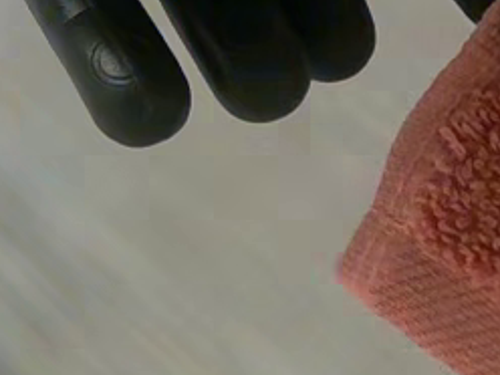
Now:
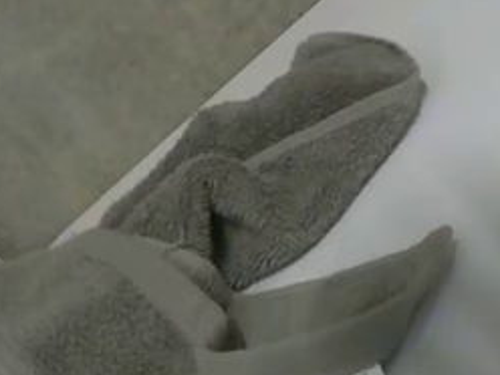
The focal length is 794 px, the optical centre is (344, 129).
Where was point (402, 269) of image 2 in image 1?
out of view
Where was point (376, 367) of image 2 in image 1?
out of view
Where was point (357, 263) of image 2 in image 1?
out of view
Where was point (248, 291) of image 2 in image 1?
out of view
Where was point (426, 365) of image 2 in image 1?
out of view
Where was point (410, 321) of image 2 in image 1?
out of view
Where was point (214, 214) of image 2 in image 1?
out of view
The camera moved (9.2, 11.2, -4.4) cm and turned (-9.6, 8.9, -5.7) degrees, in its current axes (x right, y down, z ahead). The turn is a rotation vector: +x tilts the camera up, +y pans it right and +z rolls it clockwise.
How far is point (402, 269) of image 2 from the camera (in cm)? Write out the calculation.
Match in image 1: out of view, so can't triangulate
Depth: about 29.1 cm
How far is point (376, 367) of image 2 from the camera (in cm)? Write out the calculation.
Match in image 1: out of view, so can't triangulate
Depth: about 25.9 cm
